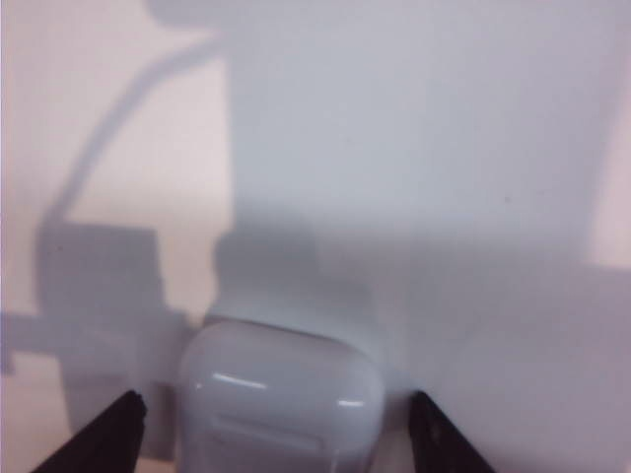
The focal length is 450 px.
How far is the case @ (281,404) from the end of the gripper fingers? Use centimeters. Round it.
1 cm.
